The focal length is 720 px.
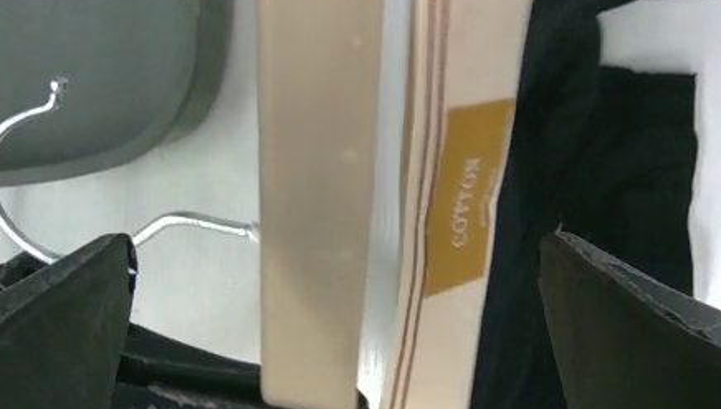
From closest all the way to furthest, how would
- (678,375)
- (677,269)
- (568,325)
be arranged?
(678,375), (568,325), (677,269)

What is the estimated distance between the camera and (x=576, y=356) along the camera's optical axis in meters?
0.130

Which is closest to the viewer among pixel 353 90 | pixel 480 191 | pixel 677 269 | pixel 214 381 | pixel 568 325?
pixel 568 325

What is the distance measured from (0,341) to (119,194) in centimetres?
34.4

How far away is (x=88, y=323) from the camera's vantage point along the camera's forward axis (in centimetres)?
12.3

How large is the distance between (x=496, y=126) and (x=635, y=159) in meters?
0.182

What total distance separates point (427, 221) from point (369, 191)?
21 mm

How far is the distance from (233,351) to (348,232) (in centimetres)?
24.0

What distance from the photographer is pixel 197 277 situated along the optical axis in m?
0.405

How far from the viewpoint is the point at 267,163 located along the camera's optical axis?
0.556ft

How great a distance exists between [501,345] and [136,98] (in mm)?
247

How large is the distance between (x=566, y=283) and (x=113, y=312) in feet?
0.281

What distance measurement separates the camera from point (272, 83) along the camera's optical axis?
159mm

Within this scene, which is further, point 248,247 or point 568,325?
point 248,247

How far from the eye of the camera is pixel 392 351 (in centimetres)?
20.4

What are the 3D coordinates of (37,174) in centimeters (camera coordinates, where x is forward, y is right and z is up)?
(36.5, -16.8, 1.6)

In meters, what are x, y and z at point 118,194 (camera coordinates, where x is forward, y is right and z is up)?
(0.421, -0.144, 0.006)

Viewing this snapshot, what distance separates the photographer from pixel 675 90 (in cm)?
33.2

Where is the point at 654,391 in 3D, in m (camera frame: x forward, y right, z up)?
(0.098, 0.039, -0.025)

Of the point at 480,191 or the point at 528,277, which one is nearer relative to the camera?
the point at 480,191

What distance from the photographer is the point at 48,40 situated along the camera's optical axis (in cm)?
43.6

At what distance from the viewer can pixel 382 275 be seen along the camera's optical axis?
0.645 feet

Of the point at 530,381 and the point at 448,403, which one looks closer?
the point at 448,403
